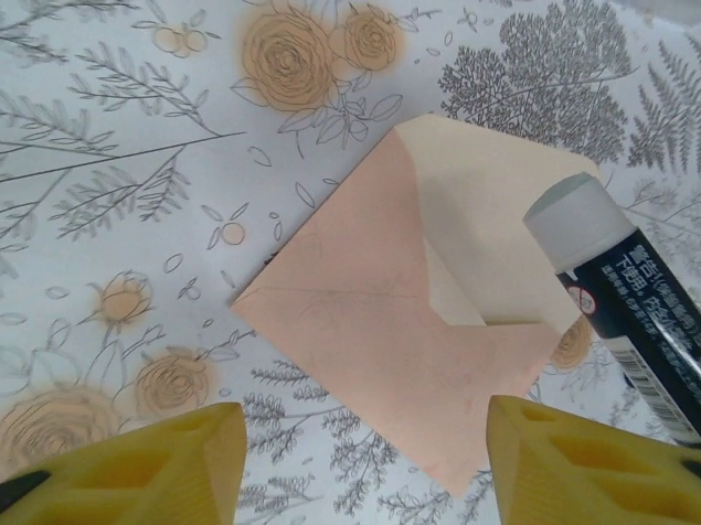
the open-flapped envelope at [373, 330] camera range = 20 cm
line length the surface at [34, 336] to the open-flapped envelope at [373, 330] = 13 cm
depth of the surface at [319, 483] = 20 cm
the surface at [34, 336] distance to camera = 15 cm
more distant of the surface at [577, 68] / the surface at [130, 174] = the surface at [577, 68]
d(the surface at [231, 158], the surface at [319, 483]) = 15 cm
